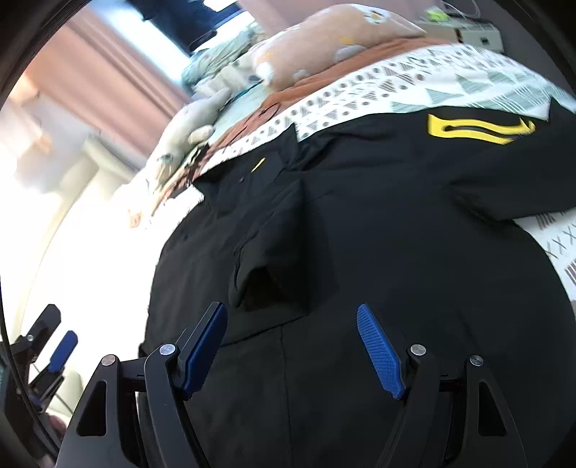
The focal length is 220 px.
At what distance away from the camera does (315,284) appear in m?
0.223

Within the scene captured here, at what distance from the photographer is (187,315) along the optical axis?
32.3 centimetres

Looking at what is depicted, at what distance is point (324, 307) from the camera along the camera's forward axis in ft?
0.673

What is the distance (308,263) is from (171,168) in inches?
34.78

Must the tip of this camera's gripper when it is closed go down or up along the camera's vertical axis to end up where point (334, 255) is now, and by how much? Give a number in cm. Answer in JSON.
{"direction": "up", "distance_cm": 2.9}

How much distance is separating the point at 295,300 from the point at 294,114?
17.56 inches

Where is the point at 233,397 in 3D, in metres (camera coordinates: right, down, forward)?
(-0.066, 0.174, 0.211)

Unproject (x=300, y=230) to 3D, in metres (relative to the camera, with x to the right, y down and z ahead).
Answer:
(0.012, -0.020, 0.253)

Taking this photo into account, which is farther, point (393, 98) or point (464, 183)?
point (393, 98)

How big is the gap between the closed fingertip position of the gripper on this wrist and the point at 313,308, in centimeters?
8.8

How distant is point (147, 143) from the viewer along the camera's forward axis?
1144mm

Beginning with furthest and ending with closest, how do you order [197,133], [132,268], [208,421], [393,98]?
1. [197,133]
2. [132,268]
3. [393,98]
4. [208,421]

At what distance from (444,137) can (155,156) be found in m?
1.067

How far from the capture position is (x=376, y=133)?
0.280 m

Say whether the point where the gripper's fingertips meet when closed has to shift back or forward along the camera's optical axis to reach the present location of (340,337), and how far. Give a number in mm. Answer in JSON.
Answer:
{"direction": "forward", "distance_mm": 53}

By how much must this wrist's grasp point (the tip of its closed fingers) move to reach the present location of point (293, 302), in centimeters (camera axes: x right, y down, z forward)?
(0.2, 1.8, 8.9)

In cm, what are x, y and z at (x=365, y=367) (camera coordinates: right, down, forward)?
(6.2, 9.8, 15.6)

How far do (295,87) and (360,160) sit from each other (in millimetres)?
471

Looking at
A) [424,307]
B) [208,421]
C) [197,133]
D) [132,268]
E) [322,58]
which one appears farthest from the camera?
[197,133]

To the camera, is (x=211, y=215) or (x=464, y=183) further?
(x=211, y=215)

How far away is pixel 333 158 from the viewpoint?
30.4cm

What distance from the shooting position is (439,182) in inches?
7.47

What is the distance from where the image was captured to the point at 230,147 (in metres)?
0.583

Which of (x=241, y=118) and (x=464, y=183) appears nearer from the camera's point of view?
(x=464, y=183)

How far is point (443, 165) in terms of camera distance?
19.5 cm

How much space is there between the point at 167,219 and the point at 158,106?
932 mm

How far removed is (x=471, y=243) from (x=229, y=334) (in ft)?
0.906
